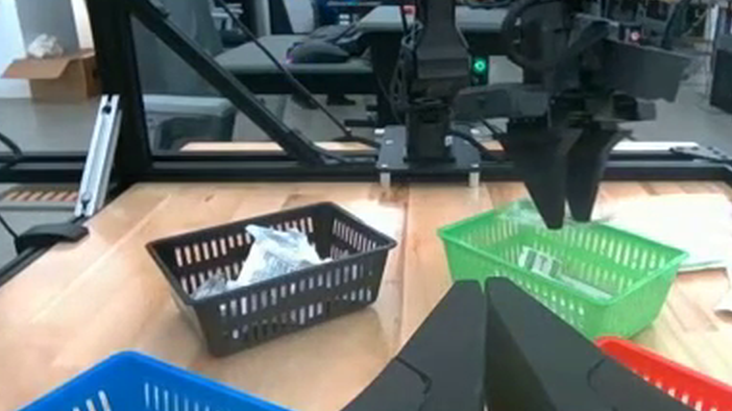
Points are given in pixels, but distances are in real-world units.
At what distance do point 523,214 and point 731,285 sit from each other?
0.593 ft

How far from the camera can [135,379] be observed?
1.098ft

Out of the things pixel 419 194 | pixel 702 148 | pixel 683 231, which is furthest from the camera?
pixel 702 148

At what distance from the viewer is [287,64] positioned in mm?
1340

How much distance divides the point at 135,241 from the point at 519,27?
417mm

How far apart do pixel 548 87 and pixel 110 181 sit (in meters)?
0.561

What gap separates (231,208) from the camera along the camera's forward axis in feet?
2.303

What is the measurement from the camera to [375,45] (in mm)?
1233

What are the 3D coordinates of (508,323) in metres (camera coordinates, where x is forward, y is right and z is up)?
(0.084, 0.020, -0.016)

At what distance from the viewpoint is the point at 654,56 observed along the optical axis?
370 millimetres

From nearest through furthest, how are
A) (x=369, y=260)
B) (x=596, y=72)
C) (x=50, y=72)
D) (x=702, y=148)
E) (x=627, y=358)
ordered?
1. (x=627, y=358)
2. (x=596, y=72)
3. (x=369, y=260)
4. (x=702, y=148)
5. (x=50, y=72)

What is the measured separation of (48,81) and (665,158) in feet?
13.276

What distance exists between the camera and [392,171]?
2.466 feet

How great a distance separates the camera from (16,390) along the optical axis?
40.9cm

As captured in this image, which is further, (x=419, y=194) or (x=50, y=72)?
(x=50, y=72)

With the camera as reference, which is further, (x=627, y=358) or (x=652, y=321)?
(x=652, y=321)

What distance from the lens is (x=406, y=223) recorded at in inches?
25.29

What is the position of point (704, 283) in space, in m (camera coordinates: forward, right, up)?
(0.495, 0.284, -0.066)

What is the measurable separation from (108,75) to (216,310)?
44.6cm

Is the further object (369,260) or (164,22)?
(164,22)

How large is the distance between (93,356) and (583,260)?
36.6 cm

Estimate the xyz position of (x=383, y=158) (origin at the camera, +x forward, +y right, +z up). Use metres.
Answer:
(0.776, 0.024, 0.058)

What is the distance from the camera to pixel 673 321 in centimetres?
44.4
